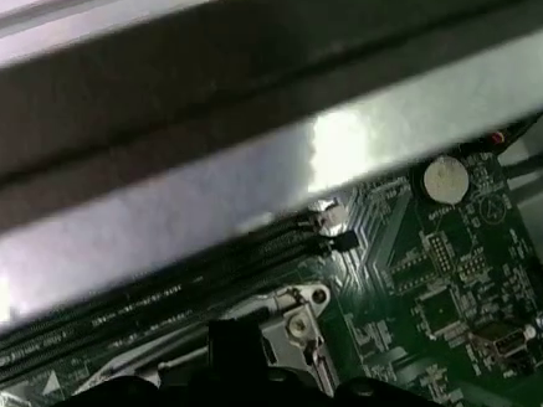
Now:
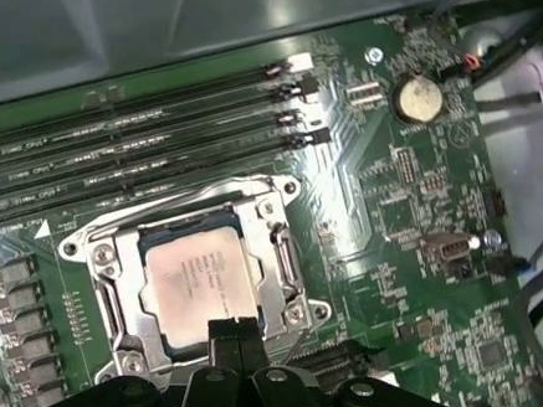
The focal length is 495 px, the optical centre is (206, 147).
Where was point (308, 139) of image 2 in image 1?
[333, 244]
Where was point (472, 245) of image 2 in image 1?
[528, 334]
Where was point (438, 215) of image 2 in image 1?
[482, 302]
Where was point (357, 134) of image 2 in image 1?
[383, 226]
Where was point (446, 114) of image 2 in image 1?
[475, 191]
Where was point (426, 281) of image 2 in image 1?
[482, 378]
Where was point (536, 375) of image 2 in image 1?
out of view
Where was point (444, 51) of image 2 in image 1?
hidden
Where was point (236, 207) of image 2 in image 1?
[265, 330]
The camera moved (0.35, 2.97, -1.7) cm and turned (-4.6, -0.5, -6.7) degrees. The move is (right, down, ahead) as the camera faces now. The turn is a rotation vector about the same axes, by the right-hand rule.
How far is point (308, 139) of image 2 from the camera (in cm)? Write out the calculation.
Match in image 1: (333, 244)
Lens distortion: small
With the camera's turn undone = (333, 244) rotated by (4.6, 0.5, 6.7) degrees = (326, 218)
Disparity in y = 218 - 139 = 79 px
Pixels from centre = 218 - 147 = 71 px
Depth = (focal length * move down - pixels from centre * move ahead) / disparity = (495 * 2.97 - 71 * (-1.7)) / 79 = (1470.15 - (-120.7)) / 79 = 1590.85 / 79 = 20.1 cm
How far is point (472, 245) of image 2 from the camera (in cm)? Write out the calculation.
Match in image 1: (528, 334)
Lens distortion: too large to triangulate
Depth: about 21.0 cm
